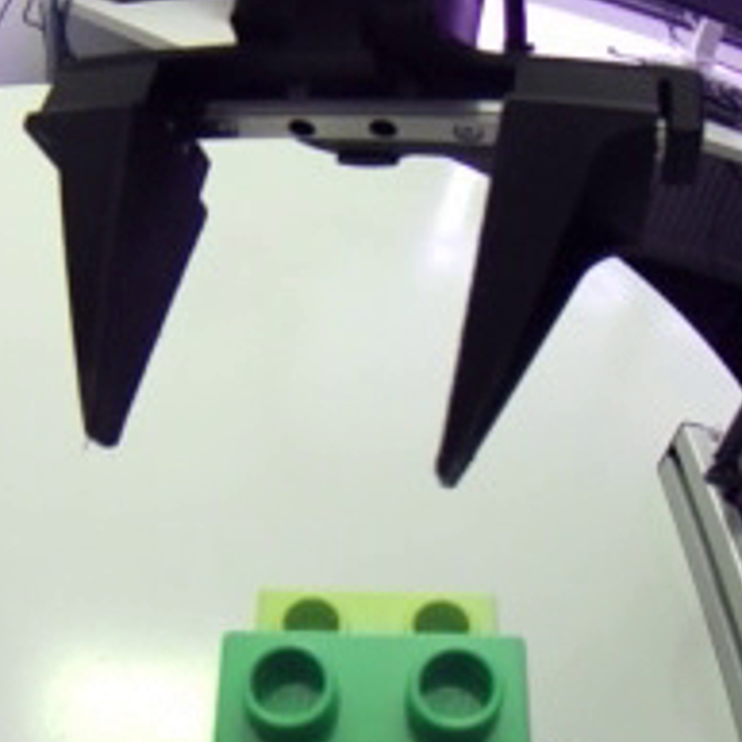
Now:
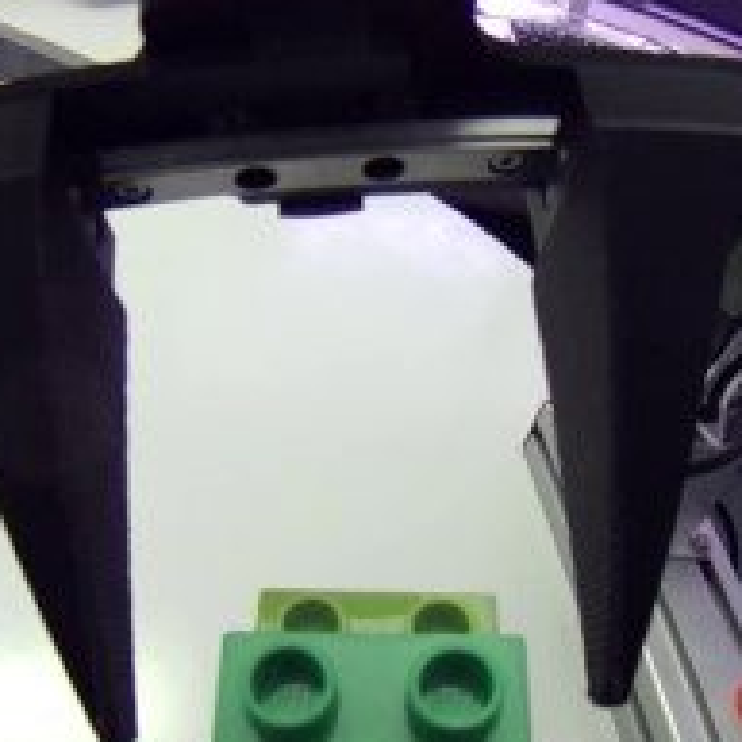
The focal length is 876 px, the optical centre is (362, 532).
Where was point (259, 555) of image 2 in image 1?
[407, 548]
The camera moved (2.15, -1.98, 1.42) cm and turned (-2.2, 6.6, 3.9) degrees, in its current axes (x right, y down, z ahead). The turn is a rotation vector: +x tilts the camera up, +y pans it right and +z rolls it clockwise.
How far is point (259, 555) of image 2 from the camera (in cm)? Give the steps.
Same point in image 1: (407, 548)
Lens distortion: small
Without the rotation = (407, 548) rotated by (2.2, -6.6, -3.9) degrees = (306, 515)
Parallax in x = 306 − 259 = 47 px
Pixels from centre = 306 − 362 = -56 px
Depth = (focal length × move right − pixels from centre × move ahead) / parallax = (876 × 2.15 − (-56) × 1.42) / 47 = (1883.4 − (-79.52)) / 47 = 1962.92 / 47 = 41.8 cm
